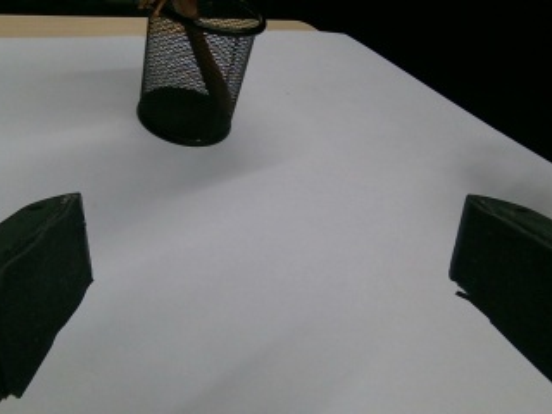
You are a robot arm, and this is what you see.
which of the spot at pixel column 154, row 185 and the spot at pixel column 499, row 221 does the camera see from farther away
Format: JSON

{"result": "spot at pixel column 154, row 185"}

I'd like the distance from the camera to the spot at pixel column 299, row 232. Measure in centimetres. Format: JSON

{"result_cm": 27.7}

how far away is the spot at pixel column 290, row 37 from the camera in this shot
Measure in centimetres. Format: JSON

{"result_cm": 57.6}

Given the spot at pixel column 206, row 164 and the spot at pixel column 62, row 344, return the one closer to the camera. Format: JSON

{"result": "spot at pixel column 62, row 344"}

